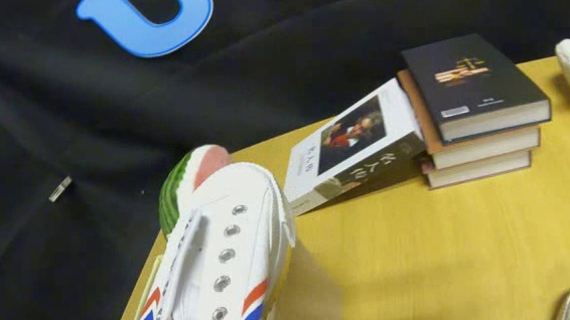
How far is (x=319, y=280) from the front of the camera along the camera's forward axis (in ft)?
1.088

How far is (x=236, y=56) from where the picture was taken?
771 mm

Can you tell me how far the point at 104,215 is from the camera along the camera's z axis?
3.281 ft

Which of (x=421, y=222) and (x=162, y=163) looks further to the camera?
(x=162, y=163)

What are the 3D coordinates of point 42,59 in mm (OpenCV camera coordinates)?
(-675, -373, 732)

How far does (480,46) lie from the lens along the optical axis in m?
0.496

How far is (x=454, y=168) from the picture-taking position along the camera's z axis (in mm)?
442

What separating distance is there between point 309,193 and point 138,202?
0.723 meters

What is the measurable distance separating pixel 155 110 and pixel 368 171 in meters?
0.639

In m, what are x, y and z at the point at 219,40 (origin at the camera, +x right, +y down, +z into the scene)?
(-0.147, -0.336, 0.744)

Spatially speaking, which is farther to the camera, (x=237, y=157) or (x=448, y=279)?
(x=237, y=157)

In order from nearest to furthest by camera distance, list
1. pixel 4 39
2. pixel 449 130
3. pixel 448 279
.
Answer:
pixel 448 279 < pixel 449 130 < pixel 4 39

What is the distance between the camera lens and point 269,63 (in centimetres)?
77.9

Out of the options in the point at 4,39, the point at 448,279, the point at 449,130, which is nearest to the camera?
the point at 448,279

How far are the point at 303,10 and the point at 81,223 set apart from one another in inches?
38.74

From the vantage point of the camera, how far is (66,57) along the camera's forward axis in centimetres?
74.3

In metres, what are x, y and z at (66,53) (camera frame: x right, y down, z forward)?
(-0.584, -0.373, 0.736)

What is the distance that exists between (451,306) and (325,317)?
0.156 metres

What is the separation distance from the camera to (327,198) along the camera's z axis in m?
0.534

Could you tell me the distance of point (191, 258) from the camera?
0.522 feet

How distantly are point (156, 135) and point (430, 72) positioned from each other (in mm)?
743

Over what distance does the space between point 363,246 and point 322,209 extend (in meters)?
0.120

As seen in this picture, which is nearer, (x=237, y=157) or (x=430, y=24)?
(x=430, y=24)
